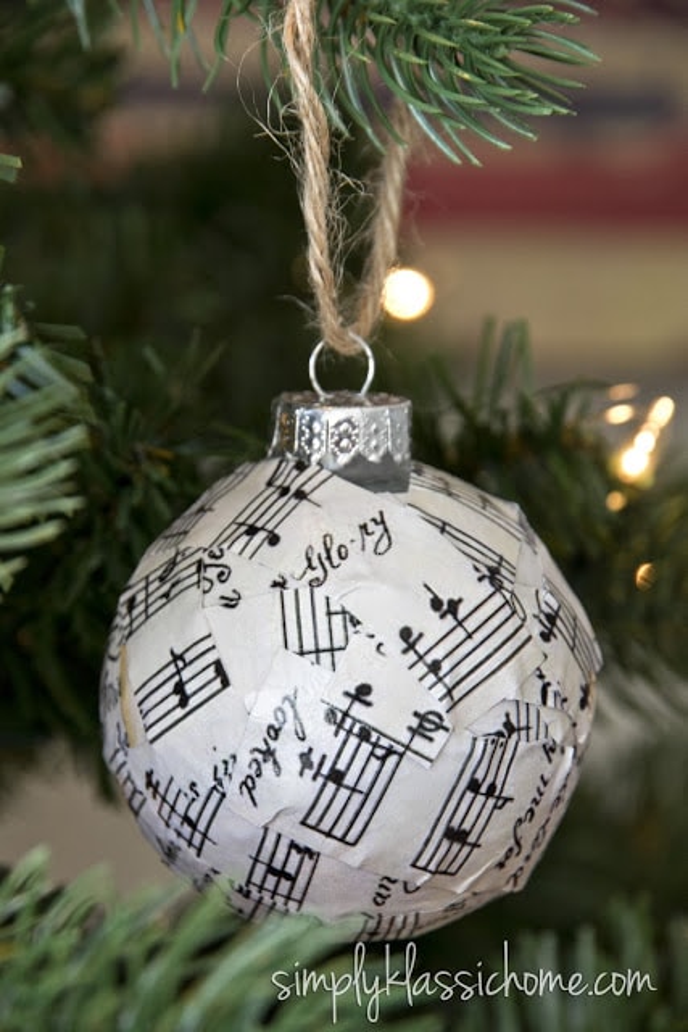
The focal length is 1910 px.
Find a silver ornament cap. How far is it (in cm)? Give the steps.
Position in the image: (347, 432)
Endpoints: (273, 407), (410, 453)
Apparent size = sqrt((410 - 273)**2 + (453 - 407)**2) = 145 px
Actual size ~ 2.0 cm
Depth = focal length * actual size / apparent size = 1910 * 2.0 / 145 = 26.3 cm
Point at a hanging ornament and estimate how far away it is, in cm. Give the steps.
Position in the image: (348, 681)
Endpoints: (300, 395), (392, 937)
Apparent size = sqrt((392 - 300)**2 + (937 - 395)**2) = 550 px
Actual size ~ 7.1 cm
Depth = focal length * actual size / apparent size = 1910 * 7.1 / 550 = 24.7 cm
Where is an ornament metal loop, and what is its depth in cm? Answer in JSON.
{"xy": [368, 374], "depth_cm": 27.5}
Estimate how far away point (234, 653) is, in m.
0.244
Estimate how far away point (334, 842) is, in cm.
24.3
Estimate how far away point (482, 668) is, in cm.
24.6
